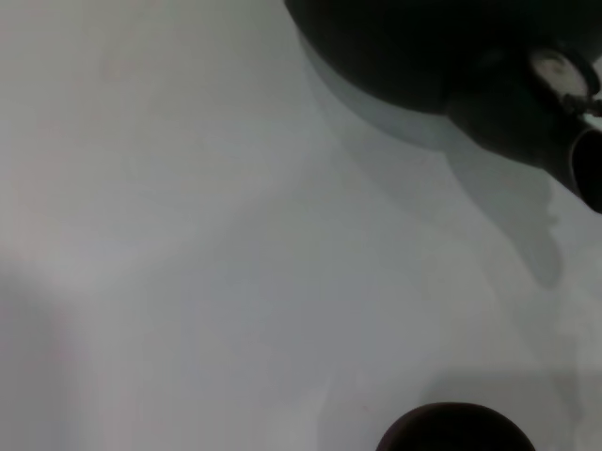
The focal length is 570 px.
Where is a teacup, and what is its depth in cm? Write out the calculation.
Location: (455, 429)
Edges: (390, 426), (517, 426)
Apparent span = 517 - 390 = 127 px
Actual span ≈ 4.4 cm
Depth = focal length · actual span / apparent span = 570 · 4.4 / 127 = 19.7 cm
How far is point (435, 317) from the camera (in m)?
0.203
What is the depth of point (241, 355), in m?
0.192
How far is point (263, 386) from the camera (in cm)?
19.0
